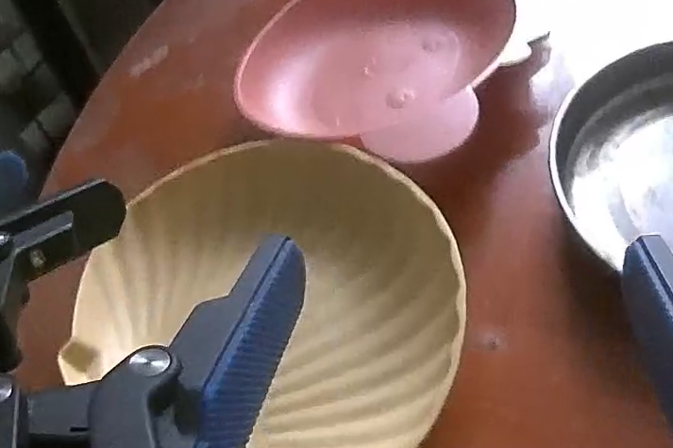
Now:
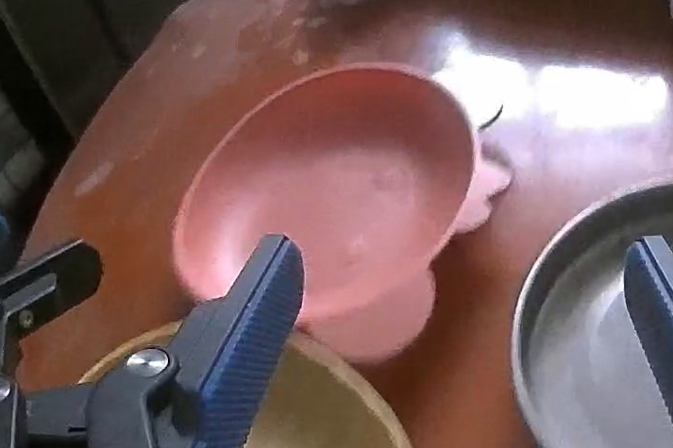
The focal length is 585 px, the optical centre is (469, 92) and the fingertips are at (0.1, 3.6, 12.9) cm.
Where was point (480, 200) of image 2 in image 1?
[522, 42]
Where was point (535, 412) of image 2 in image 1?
[572, 216]
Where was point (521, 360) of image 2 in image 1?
[558, 173]
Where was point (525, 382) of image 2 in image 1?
[562, 190]
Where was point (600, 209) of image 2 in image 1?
[629, 58]
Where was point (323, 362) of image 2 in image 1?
[373, 165]
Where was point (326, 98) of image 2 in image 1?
out of view
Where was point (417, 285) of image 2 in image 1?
[462, 103]
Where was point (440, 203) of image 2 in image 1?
[483, 53]
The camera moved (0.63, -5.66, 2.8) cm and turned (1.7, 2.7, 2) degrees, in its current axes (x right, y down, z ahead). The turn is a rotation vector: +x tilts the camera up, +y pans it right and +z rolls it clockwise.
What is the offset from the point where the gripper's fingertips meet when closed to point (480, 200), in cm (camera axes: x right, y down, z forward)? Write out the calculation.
Match in image 1: (522, 42)
Lens distortion: small
Corrected for the turn = (522, 42) rotated by (-1.7, -2.7, -2) degrees = (493, 58)
Shift in y = 58 - 200 = -142 px
Pixels from centre = 58 - 92 = -34 px
Depth = (focal length · move down - pixels from centre · move ahead) / shift = (585 · (-5.66) - (-34) · 2.8) / (-142) = (-3311.1 - (-95.2)) / (-142) = -3215.9 / (-142) = 22.6 cm
Right of the camera = (x - centre x) · depth / focal length = (480 - 469) · 22.6 / 585 = 0.4 cm
Down from the camera = (y - centre y) · depth / focal length = (200 - 92) · 22.6 / 585 = 4.2 cm
From the fingertips = (right, down, depth) - fingertips = (0.4, 4.2, 22.6) - (0.1, 3.6, 12.9) = (0.3, 0.6, 9.7) cm
Would the fingertips close on that exact spot? no
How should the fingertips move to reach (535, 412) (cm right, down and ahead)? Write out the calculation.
Match in image 1: (572, 216)
Lens distortion: too large to triangulate
Depth by eye ≈ 16.2 cm
Right of the camera ≈ 2.1 cm
Down from the camera ≈ 10.0 cm
From the fingertips = (right, down, depth) - fingertips = (2.1, 10.0, 16.2) - (0.1, 3.6, 12.9) = (2.0, 6.4, 3.3) cm
Would the fingertips close on that exact spot? no
